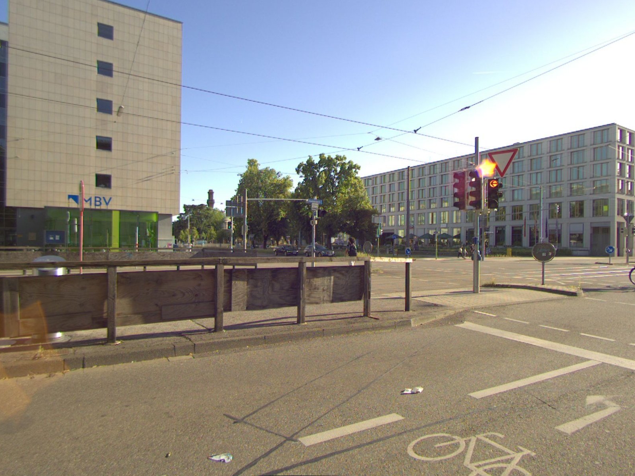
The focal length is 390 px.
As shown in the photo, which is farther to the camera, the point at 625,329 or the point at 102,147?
the point at 102,147

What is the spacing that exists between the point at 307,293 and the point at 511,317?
422cm

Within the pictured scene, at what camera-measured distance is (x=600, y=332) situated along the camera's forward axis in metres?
6.82

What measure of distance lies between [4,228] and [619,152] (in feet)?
322

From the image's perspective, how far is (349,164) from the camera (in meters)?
69.0

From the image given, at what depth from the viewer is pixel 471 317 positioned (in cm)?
782

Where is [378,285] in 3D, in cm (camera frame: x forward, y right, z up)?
(1331, 206, -154)

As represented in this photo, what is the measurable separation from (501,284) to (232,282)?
10.5 metres

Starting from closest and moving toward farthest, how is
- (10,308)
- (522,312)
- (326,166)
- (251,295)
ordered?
(10,308) < (251,295) < (522,312) < (326,166)

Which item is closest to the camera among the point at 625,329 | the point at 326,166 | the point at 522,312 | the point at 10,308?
the point at 10,308

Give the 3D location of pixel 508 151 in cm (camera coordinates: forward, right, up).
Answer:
(1100, 521, 229)

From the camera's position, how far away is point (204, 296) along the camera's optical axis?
5557mm

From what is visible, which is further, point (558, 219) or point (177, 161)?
point (558, 219)

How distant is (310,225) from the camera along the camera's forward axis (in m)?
72.2

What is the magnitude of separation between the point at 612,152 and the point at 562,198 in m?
10.8

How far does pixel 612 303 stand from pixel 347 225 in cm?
5079

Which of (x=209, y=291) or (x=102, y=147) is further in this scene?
(x=102, y=147)

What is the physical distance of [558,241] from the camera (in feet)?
261

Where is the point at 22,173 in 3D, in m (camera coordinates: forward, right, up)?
(31.55, -24.70, 5.19)

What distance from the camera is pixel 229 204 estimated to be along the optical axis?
34475 mm

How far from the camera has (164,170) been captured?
1488 inches

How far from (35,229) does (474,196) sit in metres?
35.5

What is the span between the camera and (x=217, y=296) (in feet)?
18.5
